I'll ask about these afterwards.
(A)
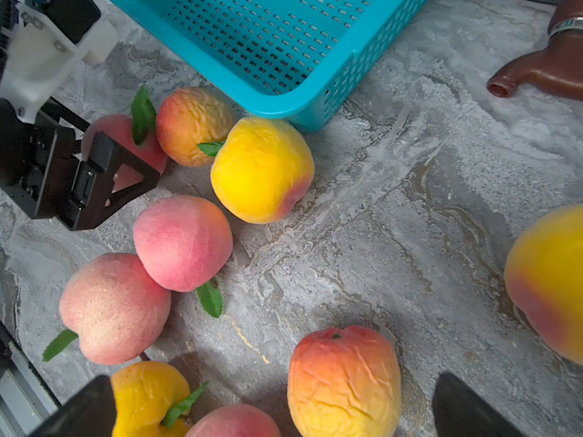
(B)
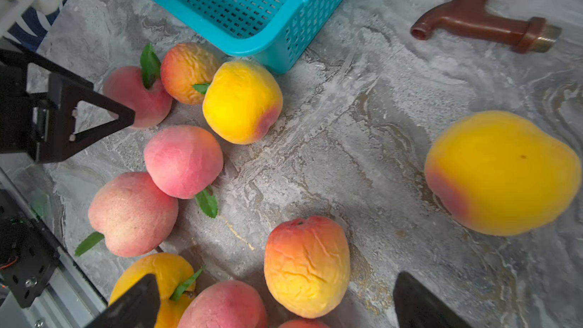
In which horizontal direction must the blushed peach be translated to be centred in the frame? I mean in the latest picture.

right

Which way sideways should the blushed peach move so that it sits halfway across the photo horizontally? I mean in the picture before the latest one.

right

